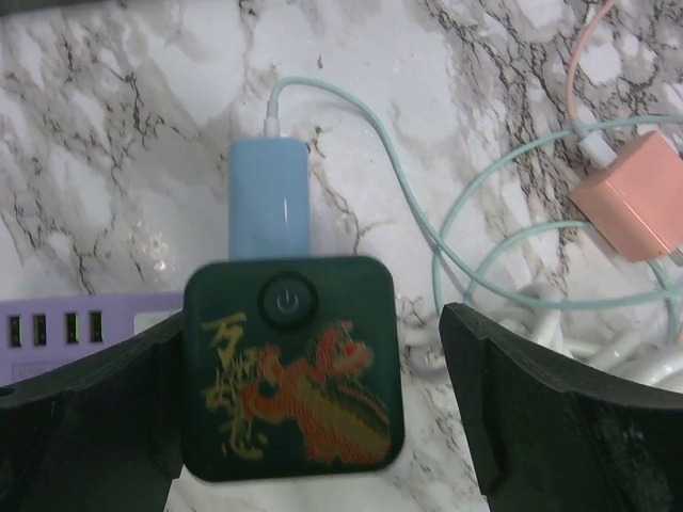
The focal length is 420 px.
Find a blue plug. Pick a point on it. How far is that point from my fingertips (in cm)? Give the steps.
Where the fingertips would meet: pixel (327, 313), depth ≈ 14.9 cm
Blue plug: pixel (269, 198), depth ≈ 13.5 cm
Ahead = object depth - fingertip depth = 13.5 - 14.9 = -1.4 cm
Right of the fingertips ≈ -1.8 cm
Down from the fingertips ≈ -3.9 cm
Total distance = √(ahead² + right² + down²) = √((-1.4)² + (-1.8)² + (-3.9)²) = 4.5 cm
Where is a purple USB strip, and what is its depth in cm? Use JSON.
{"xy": [64, 331], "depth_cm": 16.3}
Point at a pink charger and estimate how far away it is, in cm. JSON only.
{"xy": [633, 198], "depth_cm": 17.7}
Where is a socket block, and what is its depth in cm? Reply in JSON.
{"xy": [75, 350], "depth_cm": 16.2}
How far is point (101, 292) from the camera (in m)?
0.193
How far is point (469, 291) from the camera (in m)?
0.201
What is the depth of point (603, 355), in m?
0.167
